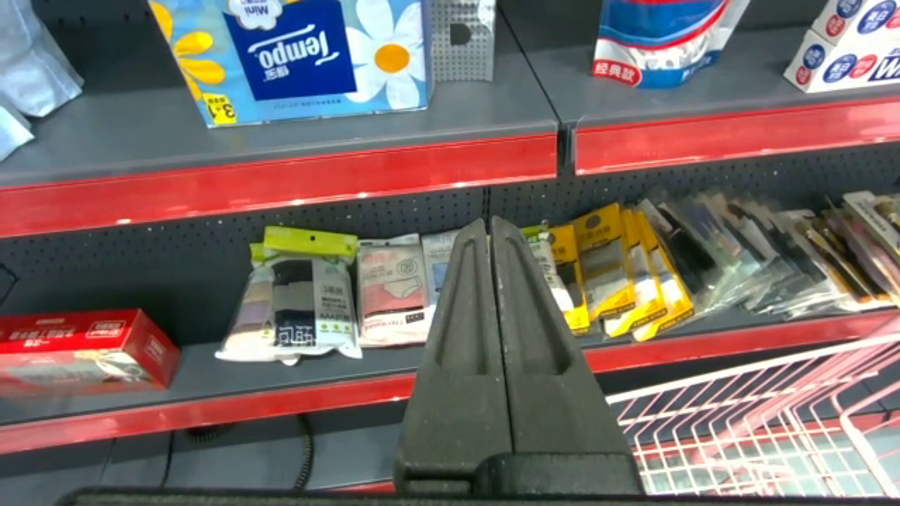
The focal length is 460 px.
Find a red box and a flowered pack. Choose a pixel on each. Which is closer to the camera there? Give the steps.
Red box: at (94, 352), depth: about 61.0 cm
Flowered pack: at (283, 58), depth: about 37.6 cm
Compare the depths: 37.6 < 61.0
Closer to the camera: flowered pack
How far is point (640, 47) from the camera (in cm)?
44.7
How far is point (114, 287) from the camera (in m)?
0.80
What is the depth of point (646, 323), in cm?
78.6
